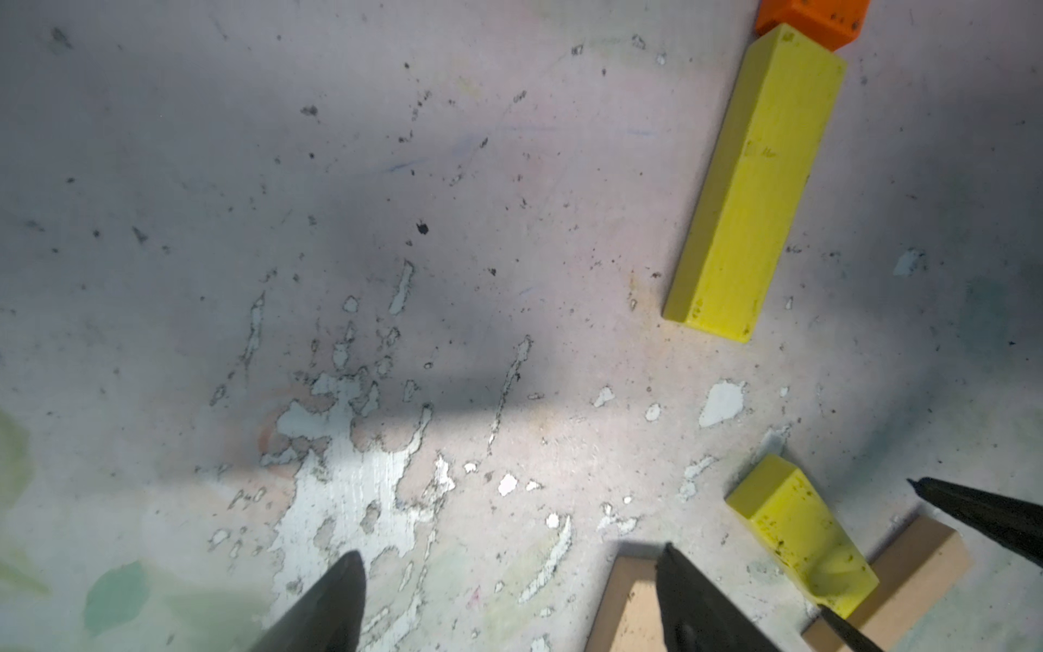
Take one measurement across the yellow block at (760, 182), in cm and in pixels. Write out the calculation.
True size ≈ 3.1 cm
Edges: (710, 165), (799, 197)
Size in the image = √((799 − 710)² + (197 − 165)²) = 95 px
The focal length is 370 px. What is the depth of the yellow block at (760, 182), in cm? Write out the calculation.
Distance = focal length × true size ÷ size in the image = 370 × 3.1 ÷ 95 = 12.1 cm
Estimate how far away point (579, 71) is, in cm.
11.3
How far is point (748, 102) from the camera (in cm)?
11.7
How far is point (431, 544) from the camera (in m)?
0.14
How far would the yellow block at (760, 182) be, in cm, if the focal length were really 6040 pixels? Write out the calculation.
Distance = focal length × true size ÷ size in the image = 6040 × 3.1 ÷ 95 = 197.1 cm
